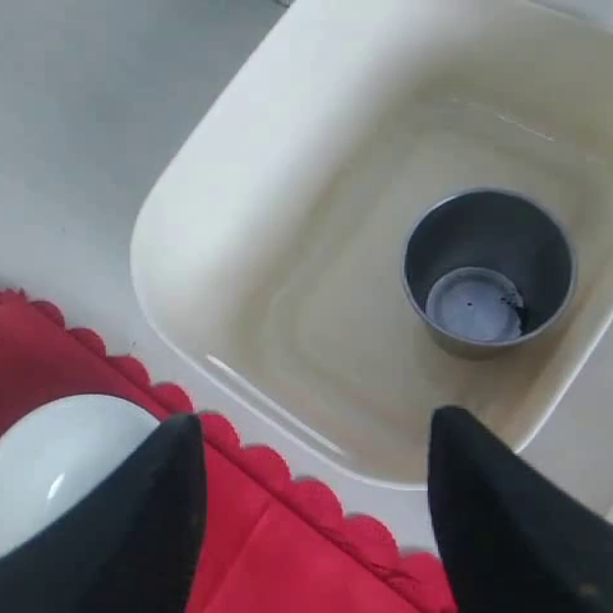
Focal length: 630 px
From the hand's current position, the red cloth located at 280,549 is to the left.
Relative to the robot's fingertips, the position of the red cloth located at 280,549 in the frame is lower.
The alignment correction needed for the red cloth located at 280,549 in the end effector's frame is 1.4 cm to the left and 17.9 cm down.
